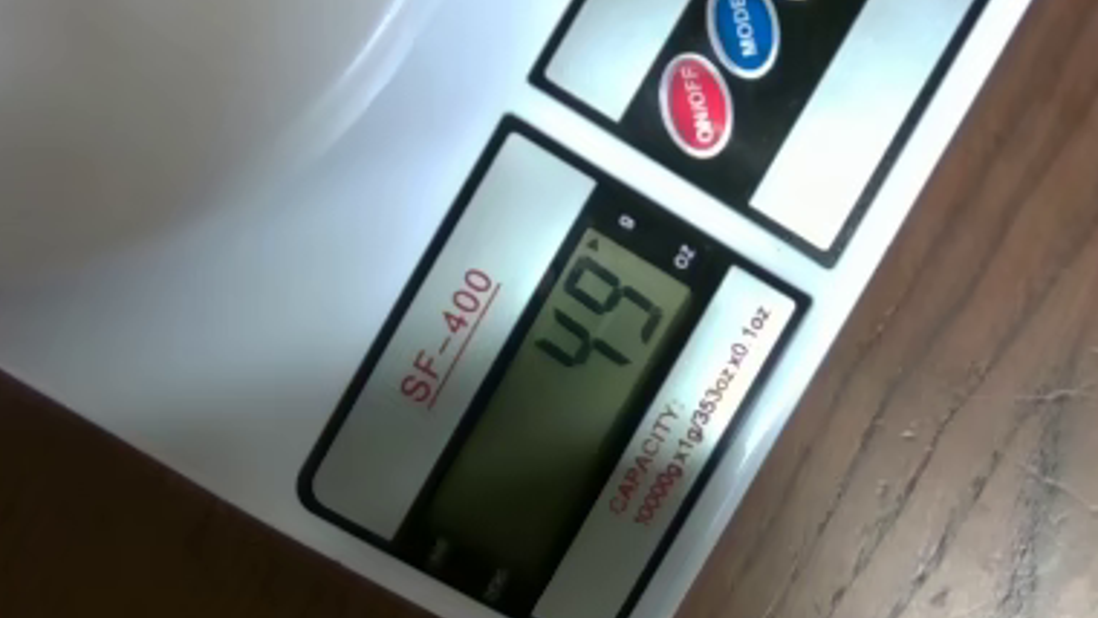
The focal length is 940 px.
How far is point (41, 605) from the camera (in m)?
0.17
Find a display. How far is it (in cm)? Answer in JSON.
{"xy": [559, 417], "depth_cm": 14.8}
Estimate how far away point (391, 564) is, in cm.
14.7
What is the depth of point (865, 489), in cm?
16.7
